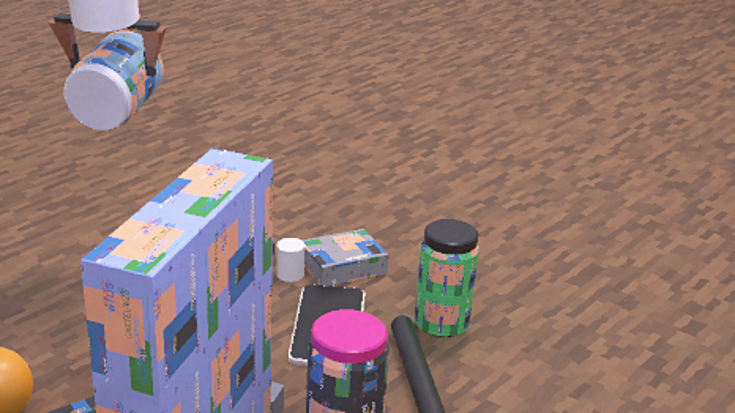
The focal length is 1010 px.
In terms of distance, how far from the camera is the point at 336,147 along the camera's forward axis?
1598 mm

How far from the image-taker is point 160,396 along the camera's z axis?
711mm

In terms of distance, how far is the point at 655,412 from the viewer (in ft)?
3.455

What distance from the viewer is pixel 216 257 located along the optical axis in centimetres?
76.3

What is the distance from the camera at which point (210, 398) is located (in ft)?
2.638

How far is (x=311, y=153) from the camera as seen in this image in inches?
61.91

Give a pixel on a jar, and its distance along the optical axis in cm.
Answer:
(447, 278), 110.6 cm

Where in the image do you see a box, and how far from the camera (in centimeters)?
[182, 358], 73.6 centimeters

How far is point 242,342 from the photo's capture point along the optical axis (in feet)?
2.786

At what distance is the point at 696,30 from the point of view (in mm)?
2204
